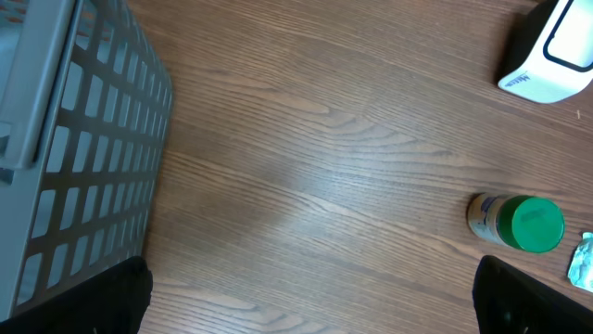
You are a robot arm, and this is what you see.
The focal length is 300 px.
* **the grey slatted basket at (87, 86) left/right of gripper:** Left
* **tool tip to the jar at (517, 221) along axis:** 21.1 centimetres
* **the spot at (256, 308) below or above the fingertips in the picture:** Below
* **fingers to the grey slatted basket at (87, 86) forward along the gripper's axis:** 10.4 centimetres
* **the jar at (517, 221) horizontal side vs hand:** Right
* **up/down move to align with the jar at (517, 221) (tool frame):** Down 13.4 centimetres
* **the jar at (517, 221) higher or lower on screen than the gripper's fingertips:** Higher
